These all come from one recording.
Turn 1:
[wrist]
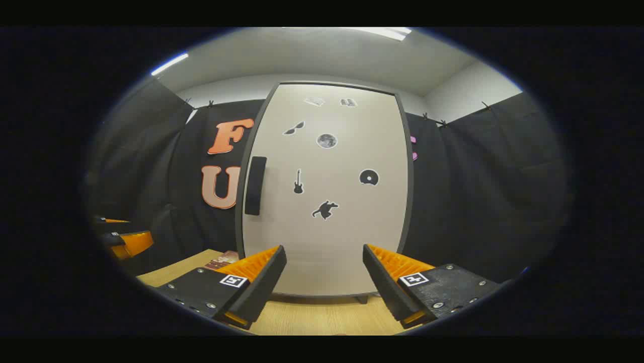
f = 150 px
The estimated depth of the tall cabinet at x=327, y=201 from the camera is 32.7 cm.
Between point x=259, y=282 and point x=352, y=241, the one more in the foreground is point x=259, y=282.
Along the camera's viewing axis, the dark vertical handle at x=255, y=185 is 31.6 cm out.
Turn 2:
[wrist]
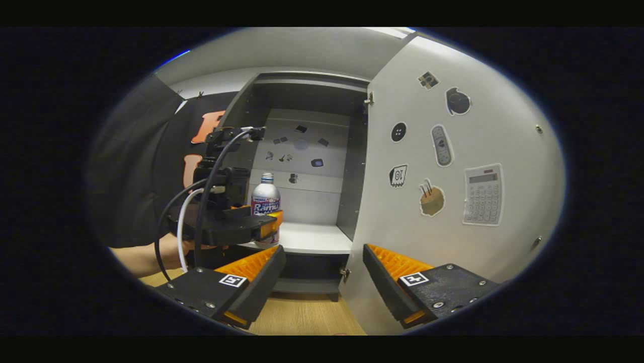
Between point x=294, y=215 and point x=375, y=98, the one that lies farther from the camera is point x=294, y=215.
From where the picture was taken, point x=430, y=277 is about 5.7 cm away.
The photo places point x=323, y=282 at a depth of 46.7 cm.
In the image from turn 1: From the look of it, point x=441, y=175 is 74.7 cm from the camera.
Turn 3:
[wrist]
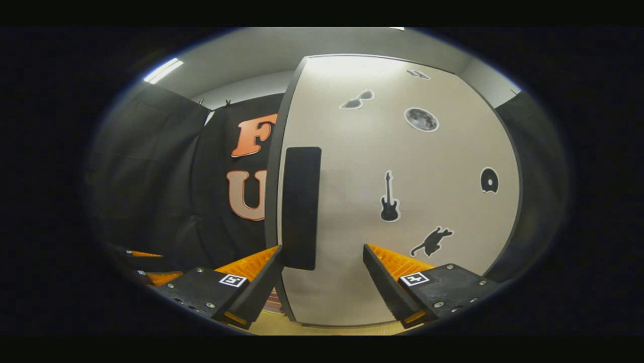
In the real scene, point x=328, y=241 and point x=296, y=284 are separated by 9.6 cm, point to point.
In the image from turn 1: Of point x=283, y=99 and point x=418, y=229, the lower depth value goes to point x=283, y=99.
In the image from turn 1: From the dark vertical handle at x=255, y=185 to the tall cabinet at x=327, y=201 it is 16.5 cm.
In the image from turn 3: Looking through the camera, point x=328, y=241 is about 18.1 cm away.
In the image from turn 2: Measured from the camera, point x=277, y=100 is 48.3 cm away.
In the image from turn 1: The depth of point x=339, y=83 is 33.3 cm.
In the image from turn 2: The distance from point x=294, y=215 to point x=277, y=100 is 55.8 cm.
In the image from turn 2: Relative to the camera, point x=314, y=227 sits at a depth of 55.8 cm.
